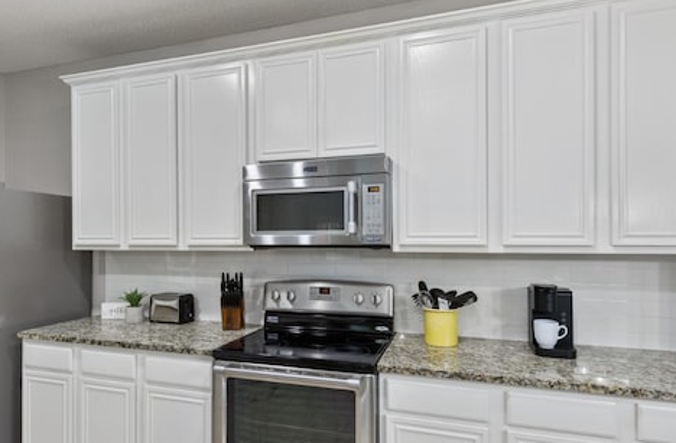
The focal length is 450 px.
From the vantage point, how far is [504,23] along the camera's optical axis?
2.13 m

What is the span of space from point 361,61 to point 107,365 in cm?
203

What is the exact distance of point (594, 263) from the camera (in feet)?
7.43

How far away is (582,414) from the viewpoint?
165 centimetres

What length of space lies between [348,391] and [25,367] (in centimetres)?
191

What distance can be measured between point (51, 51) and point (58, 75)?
0.26 m

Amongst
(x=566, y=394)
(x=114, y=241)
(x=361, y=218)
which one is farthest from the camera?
(x=114, y=241)

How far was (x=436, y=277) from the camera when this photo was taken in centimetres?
248

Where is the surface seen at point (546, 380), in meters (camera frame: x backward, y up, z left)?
(-1.68, -0.59, -0.77)

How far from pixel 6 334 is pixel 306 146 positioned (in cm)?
204

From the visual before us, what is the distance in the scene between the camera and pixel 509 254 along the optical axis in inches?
89.3

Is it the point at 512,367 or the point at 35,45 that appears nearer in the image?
the point at 512,367

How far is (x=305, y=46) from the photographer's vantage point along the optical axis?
2.40 metres

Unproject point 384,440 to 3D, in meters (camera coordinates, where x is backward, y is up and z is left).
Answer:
(-1.85, -0.92, -0.19)

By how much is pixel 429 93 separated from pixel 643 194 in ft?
3.26

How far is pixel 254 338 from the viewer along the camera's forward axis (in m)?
2.32

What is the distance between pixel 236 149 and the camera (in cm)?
250

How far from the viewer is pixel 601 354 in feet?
6.75

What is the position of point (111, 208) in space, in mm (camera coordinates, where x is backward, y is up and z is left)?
(-2708, 76, 1376)

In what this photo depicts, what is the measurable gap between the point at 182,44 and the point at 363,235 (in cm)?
196

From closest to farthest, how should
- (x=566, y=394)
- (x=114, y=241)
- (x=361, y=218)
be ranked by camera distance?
(x=566, y=394) → (x=361, y=218) → (x=114, y=241)

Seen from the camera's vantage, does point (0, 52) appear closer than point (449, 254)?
No
